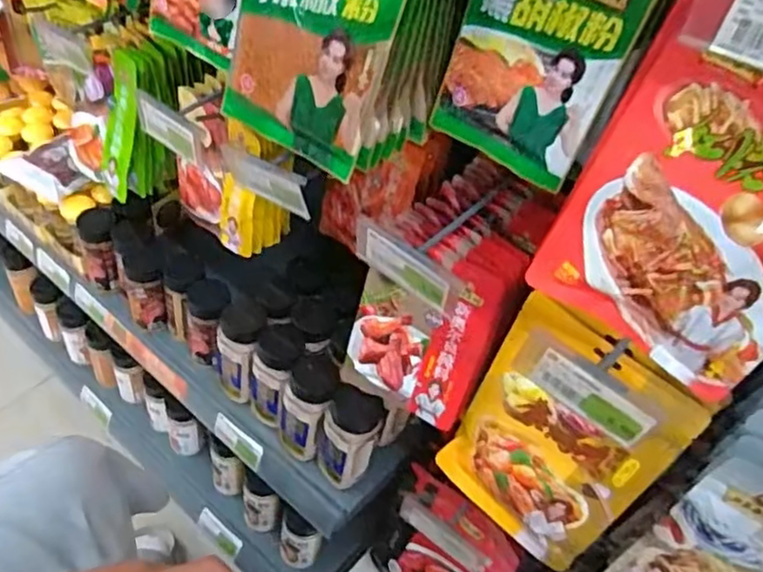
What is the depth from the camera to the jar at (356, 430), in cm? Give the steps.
Opposite edges: (371, 394), (334, 486)
True span across the line of sight: about 11.5 cm
Apparent span = sqrt((371 - 334)^2 + (486 - 394)^2) = 99 px
Focal length: about 650 px
Depth = focal length * true span / apparent span = 650 * 11.5 / 99 = 75.5 cm
